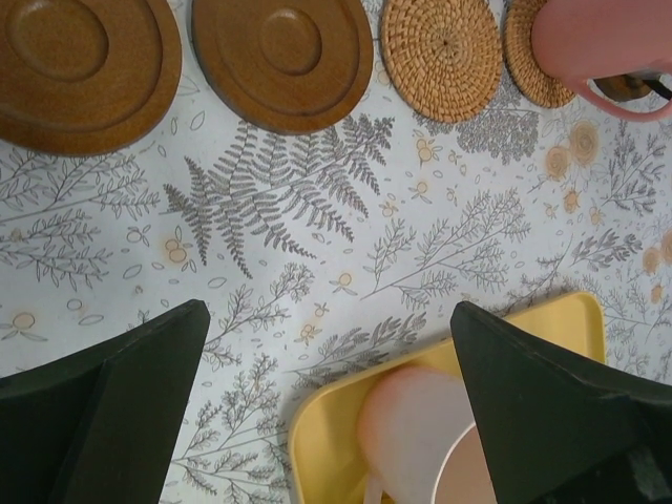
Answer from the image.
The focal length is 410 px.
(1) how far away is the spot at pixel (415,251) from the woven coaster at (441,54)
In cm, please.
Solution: 14.1 cm
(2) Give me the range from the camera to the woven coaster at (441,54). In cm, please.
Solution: 28.6 cm
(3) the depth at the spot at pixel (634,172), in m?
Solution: 0.402 m
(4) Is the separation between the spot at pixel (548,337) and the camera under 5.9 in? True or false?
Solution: False
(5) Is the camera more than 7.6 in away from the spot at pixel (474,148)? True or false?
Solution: True
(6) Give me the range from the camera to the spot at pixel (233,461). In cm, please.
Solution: 24.8 cm
